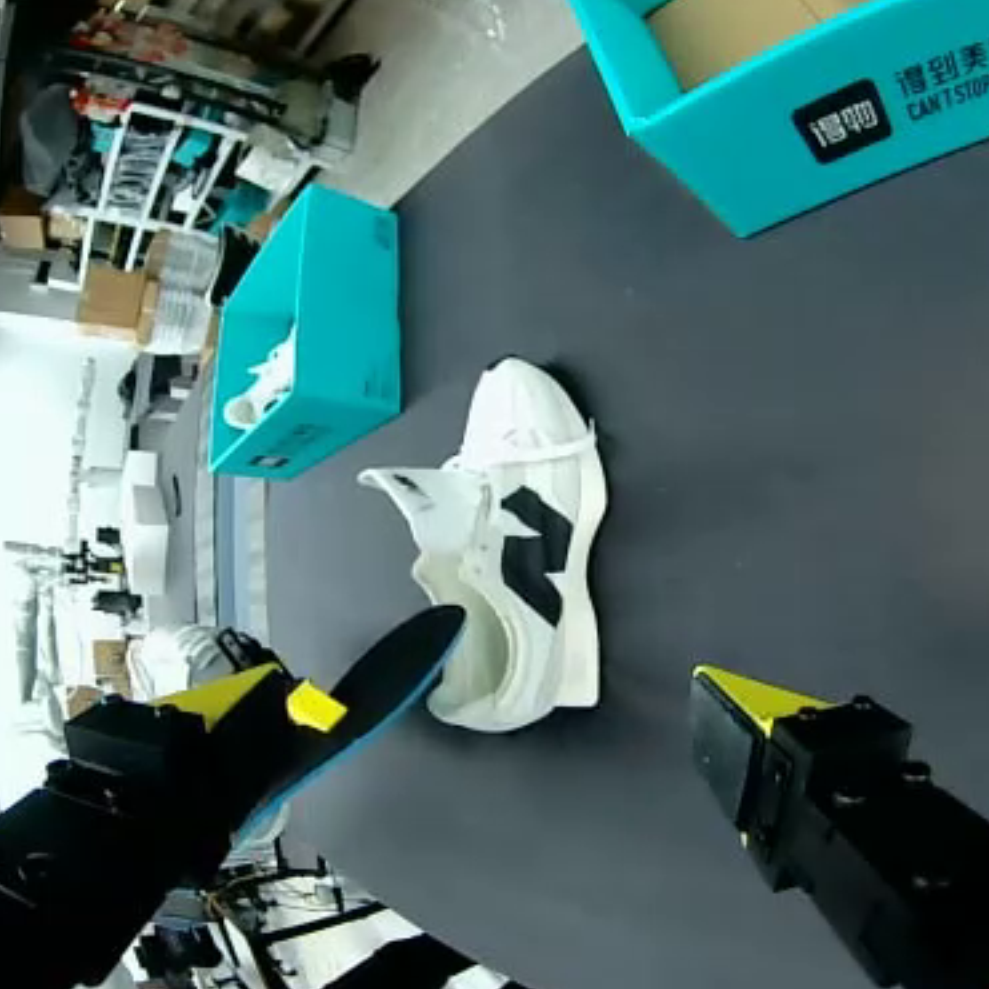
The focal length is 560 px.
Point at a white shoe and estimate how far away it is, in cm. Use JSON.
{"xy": [502, 521], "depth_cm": 38.8}
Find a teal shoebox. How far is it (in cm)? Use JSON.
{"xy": [321, 283], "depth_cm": 60.3}
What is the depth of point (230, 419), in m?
0.798
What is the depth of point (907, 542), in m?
0.252
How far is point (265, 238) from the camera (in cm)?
298.5
